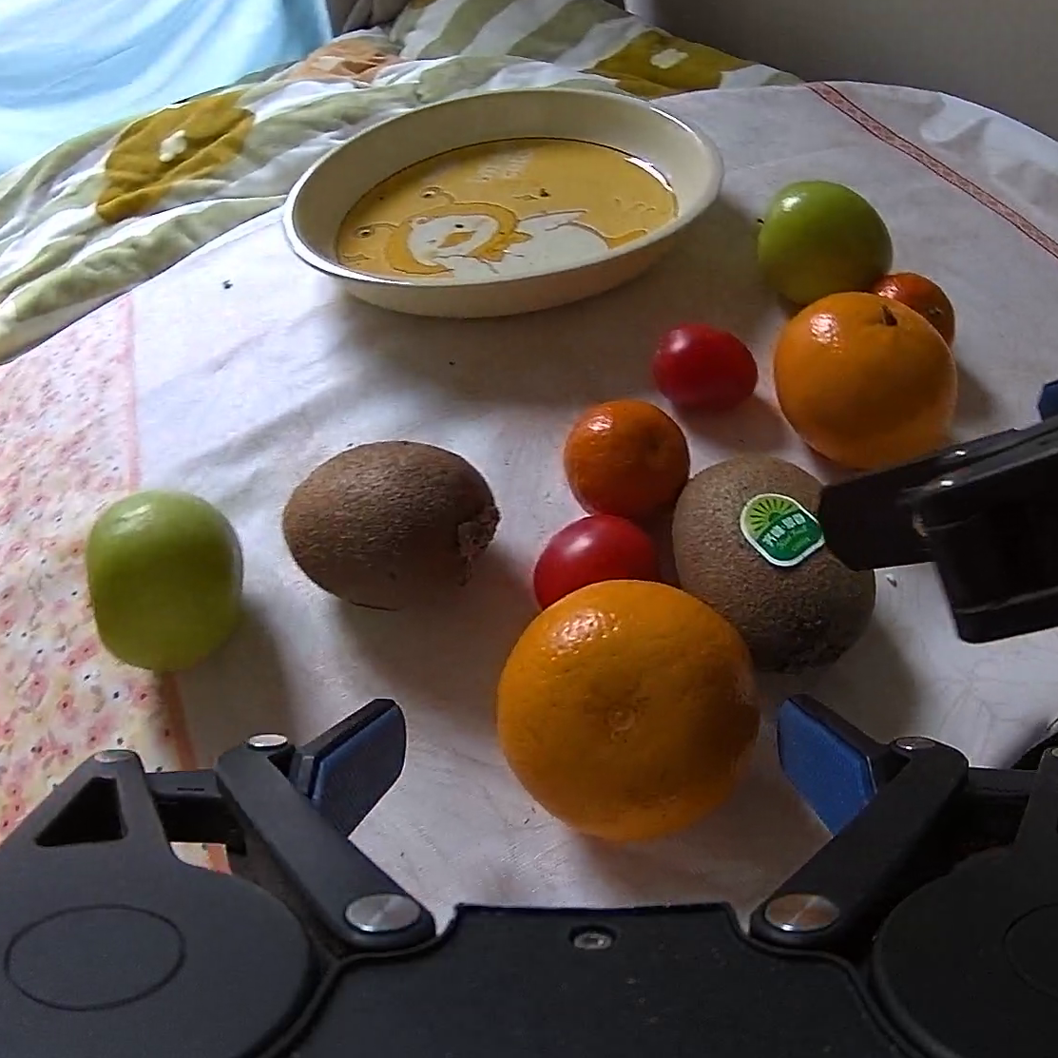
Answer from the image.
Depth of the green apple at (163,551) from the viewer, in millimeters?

170mm.

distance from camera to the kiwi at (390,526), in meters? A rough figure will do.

0.18m.

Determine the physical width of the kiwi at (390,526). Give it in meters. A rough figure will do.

0.06m.

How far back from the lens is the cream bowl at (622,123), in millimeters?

329mm.

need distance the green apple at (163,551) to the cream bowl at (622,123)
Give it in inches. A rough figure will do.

12in.

